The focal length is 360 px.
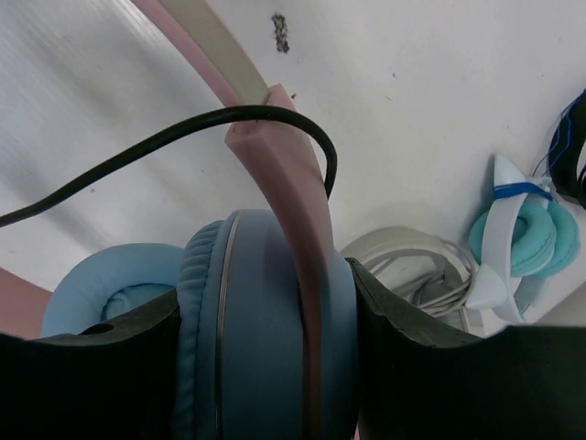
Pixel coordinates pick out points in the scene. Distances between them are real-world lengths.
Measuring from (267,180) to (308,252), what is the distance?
0.02m

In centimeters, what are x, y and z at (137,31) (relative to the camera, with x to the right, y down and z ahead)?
(-11.7, -13.3, 25.4)

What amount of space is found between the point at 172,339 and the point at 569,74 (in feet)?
1.62

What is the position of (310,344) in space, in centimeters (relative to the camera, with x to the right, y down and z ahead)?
(0.3, 3.3, 9.5)

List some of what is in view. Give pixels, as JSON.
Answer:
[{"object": "thin black cable", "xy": [183, 133]}, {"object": "thin pink headband", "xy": [291, 179]}]

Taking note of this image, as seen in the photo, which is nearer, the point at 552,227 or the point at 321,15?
the point at 321,15

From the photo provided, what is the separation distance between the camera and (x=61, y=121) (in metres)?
0.26

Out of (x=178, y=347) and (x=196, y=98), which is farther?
(x=196, y=98)

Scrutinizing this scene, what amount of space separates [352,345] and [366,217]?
28.7 centimetres

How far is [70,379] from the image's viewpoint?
51 millimetres

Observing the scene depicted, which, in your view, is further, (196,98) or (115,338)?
(196,98)

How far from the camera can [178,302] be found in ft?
0.31

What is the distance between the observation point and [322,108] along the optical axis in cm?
32.0

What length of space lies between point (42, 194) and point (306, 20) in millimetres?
248

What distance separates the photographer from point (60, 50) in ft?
0.80

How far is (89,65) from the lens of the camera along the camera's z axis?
0.25 meters

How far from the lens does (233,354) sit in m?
0.09

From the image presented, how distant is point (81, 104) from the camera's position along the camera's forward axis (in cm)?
25.9
